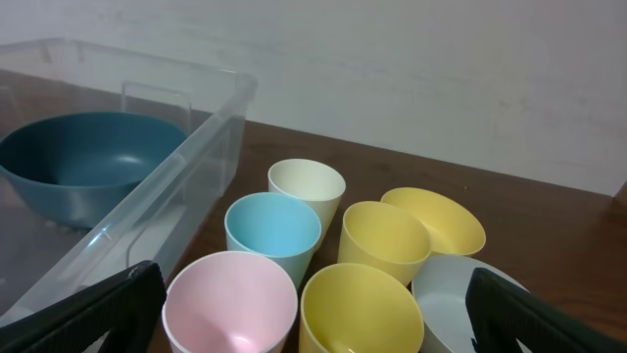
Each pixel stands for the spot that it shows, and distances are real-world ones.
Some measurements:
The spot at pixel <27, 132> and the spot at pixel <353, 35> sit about 451 millimeters from each other.
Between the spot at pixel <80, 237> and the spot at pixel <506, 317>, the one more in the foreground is the spot at pixel <506, 317>.
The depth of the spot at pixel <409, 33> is 511 millimeters.
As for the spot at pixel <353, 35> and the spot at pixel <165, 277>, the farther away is the spot at pixel <353, 35>.
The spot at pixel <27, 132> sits 313 millimeters from the camera.
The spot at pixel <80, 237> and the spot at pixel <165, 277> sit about 100 millimeters from each other.
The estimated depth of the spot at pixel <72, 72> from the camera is 411 millimeters.
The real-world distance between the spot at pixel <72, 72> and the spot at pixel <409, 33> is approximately 491 millimeters.
